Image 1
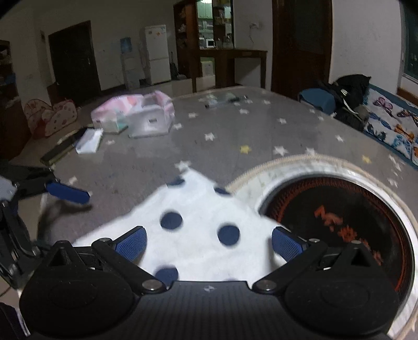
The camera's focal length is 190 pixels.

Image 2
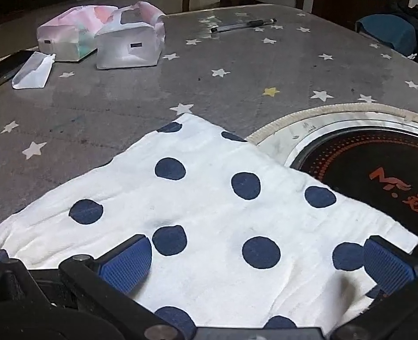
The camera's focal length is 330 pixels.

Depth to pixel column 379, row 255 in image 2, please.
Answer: approx. 0.1 m
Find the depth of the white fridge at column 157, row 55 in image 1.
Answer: approx. 3.5 m
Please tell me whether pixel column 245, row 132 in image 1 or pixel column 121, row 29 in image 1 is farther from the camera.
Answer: pixel column 121, row 29 in image 1
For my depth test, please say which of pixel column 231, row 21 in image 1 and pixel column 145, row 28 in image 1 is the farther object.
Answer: pixel column 145, row 28 in image 1
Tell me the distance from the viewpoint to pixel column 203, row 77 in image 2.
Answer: approx. 0.4 m
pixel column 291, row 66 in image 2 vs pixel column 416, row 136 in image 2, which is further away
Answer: pixel column 291, row 66 in image 2
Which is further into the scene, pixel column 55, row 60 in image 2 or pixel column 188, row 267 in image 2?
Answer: pixel column 55, row 60 in image 2
